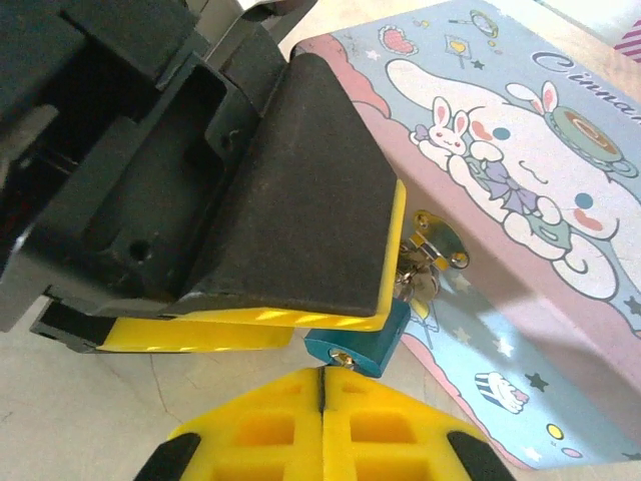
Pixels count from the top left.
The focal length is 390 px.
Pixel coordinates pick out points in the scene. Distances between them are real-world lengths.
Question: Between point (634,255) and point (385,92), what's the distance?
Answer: 3.6 inches

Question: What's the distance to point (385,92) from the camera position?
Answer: 5.4 inches

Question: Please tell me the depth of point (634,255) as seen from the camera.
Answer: 4.6 inches

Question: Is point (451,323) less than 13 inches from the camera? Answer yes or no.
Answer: yes

